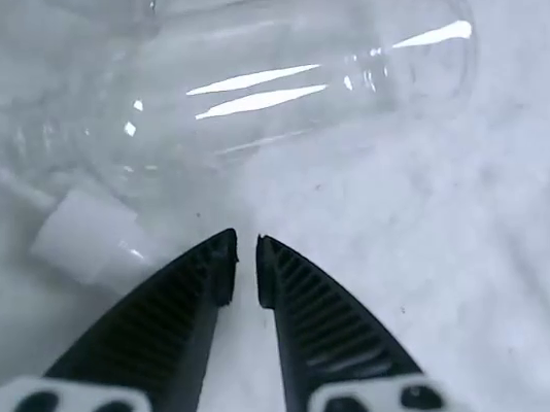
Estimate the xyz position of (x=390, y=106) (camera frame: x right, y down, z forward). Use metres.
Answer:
(0.041, -0.035, 0.164)

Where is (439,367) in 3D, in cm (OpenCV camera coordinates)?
(5.4, 5.3, 15.6)

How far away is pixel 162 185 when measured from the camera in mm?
149

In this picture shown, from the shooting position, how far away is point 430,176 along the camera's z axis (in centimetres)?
16.2

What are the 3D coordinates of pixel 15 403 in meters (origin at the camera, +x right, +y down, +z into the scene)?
(-0.040, 0.031, 0.073)

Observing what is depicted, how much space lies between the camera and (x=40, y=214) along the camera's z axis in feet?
0.456

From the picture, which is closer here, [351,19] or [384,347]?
[384,347]

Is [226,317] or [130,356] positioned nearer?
[130,356]

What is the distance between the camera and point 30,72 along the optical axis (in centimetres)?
14.3

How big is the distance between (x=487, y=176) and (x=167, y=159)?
11.1 centimetres

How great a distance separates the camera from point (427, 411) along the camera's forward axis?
2.99 inches

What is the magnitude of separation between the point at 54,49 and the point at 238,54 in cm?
5.8

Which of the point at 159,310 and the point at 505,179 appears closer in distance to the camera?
the point at 159,310

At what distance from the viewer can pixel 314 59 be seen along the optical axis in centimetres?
16.0

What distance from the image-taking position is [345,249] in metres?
0.154

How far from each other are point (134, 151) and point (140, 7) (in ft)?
0.161

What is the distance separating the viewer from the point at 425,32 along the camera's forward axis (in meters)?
0.170

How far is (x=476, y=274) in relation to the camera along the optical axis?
6.30 inches

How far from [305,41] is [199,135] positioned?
5.0 cm

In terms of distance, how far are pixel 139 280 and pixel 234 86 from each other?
0.069 meters

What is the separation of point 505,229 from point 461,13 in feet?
0.267
